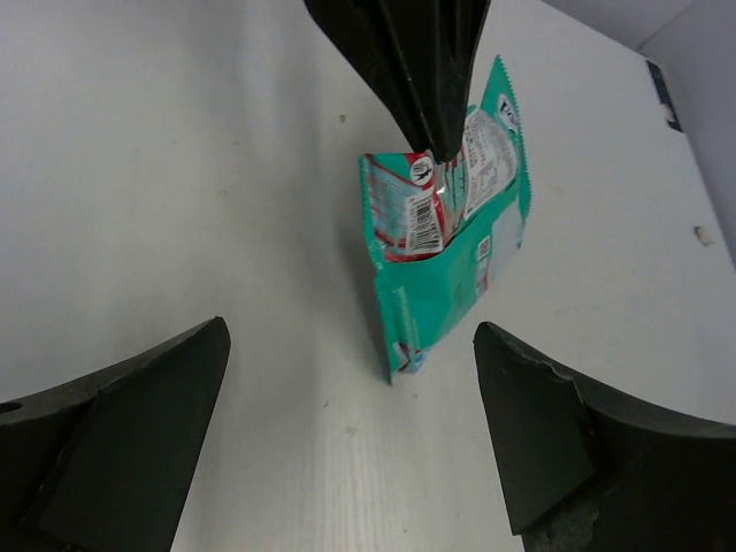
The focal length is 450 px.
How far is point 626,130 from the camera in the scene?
50.2 centimetres

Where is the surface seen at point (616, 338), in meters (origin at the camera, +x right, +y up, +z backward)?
(0.204, -0.046, -0.367)

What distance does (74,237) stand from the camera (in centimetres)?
20.6

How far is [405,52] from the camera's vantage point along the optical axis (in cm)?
16.2

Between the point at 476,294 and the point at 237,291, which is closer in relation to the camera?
the point at 237,291

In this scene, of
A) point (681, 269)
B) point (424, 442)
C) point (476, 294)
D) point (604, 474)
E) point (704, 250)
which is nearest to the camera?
point (604, 474)

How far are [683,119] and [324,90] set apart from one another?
1.734 ft

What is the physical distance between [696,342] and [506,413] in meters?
0.410

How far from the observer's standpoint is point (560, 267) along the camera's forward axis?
364 millimetres

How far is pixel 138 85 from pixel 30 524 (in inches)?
9.58

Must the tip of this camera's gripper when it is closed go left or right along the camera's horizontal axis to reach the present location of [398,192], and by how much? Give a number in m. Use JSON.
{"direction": "right", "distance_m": 0.019}

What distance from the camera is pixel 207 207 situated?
241 mm

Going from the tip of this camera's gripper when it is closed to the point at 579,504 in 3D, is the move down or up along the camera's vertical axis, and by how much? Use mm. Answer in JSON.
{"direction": "down", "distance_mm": 22}

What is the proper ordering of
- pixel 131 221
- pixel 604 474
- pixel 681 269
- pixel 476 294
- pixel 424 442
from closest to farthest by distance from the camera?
pixel 604 474 < pixel 131 221 < pixel 424 442 < pixel 476 294 < pixel 681 269

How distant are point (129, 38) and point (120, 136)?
6.7 cm

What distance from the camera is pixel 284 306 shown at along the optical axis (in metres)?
0.243

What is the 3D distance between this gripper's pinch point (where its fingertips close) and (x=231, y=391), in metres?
0.096

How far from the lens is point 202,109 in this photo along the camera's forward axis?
0.261 meters

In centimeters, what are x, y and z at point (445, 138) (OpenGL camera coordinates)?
(3.1, 5.8, -18.1)

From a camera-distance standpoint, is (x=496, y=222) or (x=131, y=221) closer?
(x=131, y=221)

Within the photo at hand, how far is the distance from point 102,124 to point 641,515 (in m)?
0.269

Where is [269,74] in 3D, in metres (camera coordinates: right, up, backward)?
(-0.065, 0.136, -0.292)

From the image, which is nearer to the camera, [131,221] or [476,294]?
[131,221]

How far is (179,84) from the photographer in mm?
259

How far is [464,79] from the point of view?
0.606ft

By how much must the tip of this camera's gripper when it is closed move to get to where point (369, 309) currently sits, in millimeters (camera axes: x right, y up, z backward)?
(7, 1, -117)
